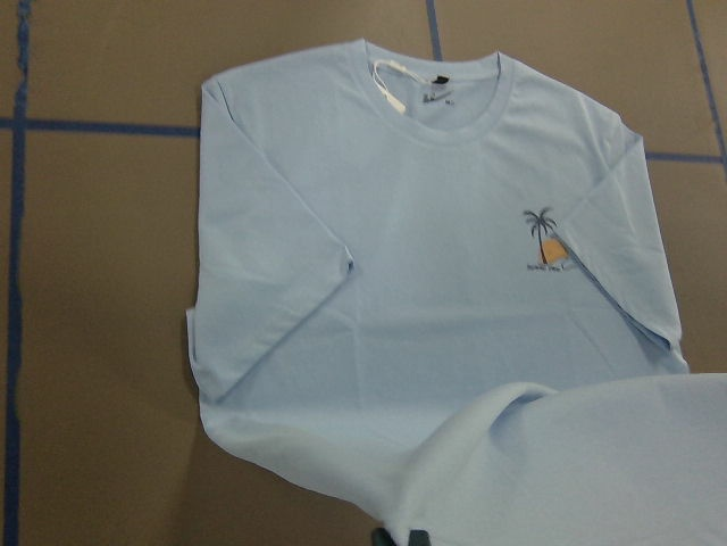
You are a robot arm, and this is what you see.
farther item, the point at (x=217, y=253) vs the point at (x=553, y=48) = The point at (x=553, y=48)
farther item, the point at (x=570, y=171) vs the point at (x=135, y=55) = The point at (x=570, y=171)
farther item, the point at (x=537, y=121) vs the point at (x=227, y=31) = The point at (x=537, y=121)
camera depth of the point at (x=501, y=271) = 55 cm
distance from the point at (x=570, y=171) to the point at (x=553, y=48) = 16 cm
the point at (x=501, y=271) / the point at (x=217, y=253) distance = 28 cm
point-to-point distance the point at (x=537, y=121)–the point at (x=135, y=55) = 42 cm
